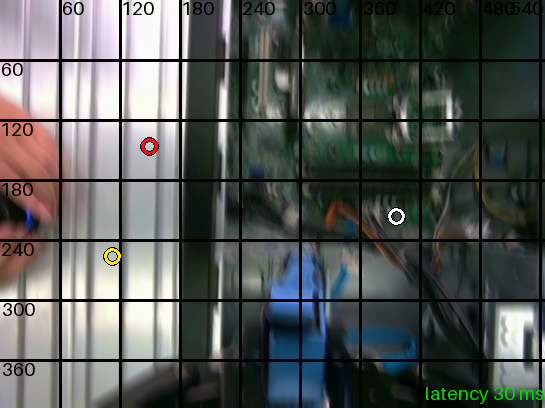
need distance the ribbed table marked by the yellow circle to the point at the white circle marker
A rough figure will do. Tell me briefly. Around 33 centimetres, point to point.
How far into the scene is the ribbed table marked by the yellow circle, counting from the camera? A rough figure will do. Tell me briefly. Approximately 40 centimetres.
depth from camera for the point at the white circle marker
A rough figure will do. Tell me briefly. Close to 37 centimetres.
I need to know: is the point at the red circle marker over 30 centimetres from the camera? Yes.
